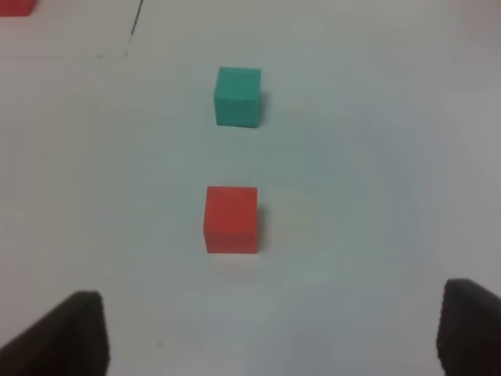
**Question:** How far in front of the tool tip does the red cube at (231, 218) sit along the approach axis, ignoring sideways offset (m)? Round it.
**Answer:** 0.22

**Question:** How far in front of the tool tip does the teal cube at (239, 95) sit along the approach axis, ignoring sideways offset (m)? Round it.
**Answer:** 0.34

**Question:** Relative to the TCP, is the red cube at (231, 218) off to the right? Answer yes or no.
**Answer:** No.

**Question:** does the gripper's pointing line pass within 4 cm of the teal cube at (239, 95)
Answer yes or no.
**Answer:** Yes.

